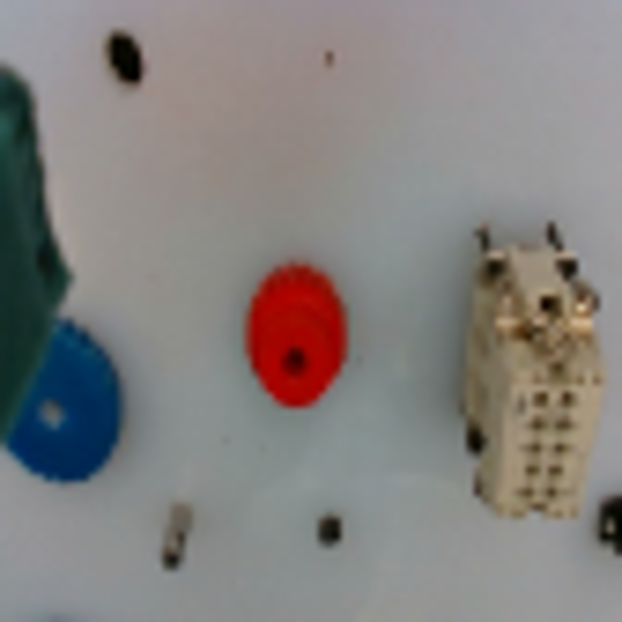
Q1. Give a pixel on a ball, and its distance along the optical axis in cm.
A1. I don't see the ball anywhere in the frame.

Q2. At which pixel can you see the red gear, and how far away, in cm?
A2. x=292, y=336, 32 cm

